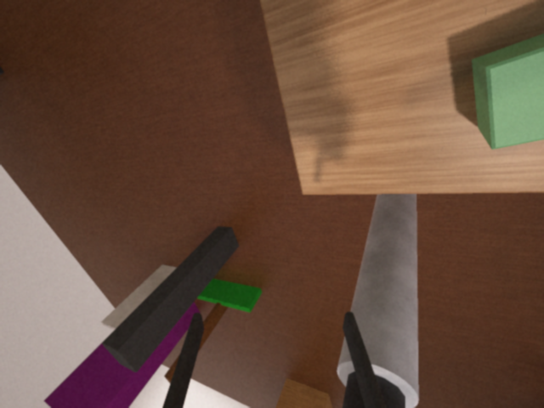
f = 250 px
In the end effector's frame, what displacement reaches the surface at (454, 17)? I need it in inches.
right by 3.6 in, up by 5.2 in, forward by 2.7 in
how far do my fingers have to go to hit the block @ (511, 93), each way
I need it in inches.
right by 3.9 in, up by 3.9 in, forward by 1.2 in
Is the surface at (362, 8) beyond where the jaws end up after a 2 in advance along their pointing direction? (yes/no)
yes
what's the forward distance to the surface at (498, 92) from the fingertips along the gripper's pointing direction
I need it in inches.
around 1.2 in
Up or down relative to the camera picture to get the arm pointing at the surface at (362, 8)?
up
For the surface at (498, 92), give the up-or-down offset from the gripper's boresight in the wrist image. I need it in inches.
up by 3.9 in
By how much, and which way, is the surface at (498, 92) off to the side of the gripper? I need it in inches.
right by 3.7 in
